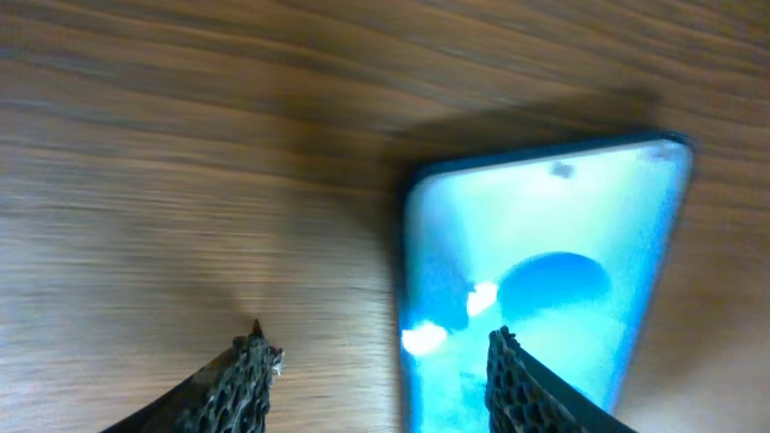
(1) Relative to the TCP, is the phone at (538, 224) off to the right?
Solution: yes
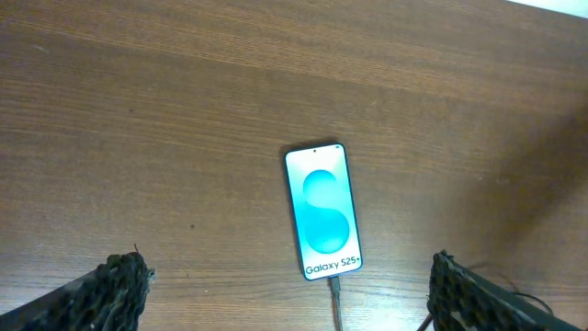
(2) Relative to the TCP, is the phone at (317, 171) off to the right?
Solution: yes
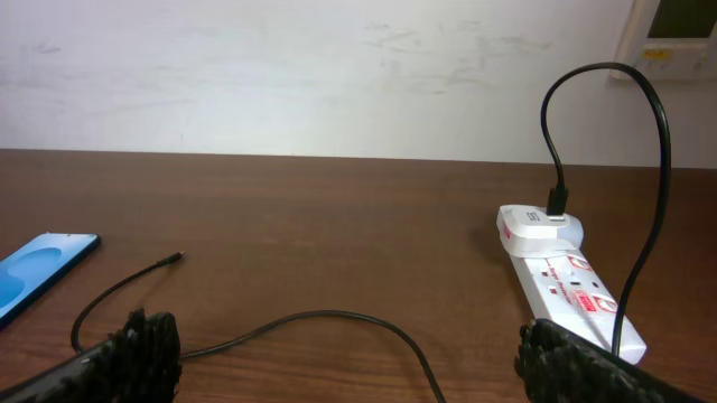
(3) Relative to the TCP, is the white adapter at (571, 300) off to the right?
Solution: yes
